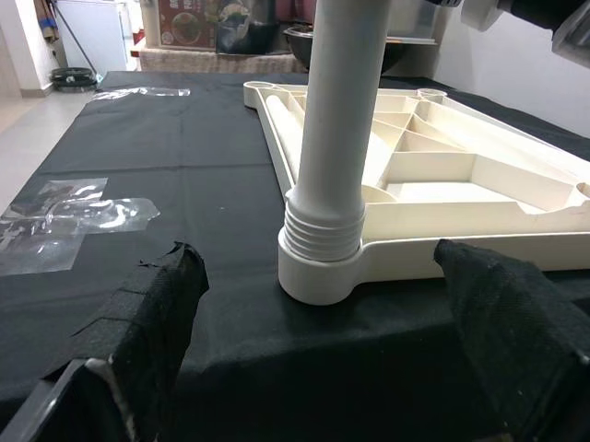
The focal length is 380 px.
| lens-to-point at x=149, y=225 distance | 13 inches |
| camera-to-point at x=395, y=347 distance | 9 inches |
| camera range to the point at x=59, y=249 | 12 inches |
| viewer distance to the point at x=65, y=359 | 2 inches |
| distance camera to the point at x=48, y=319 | 9 inches |
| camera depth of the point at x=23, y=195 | 14 inches |
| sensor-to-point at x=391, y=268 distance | 11 inches |
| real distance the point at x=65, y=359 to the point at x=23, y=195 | 15 inches |
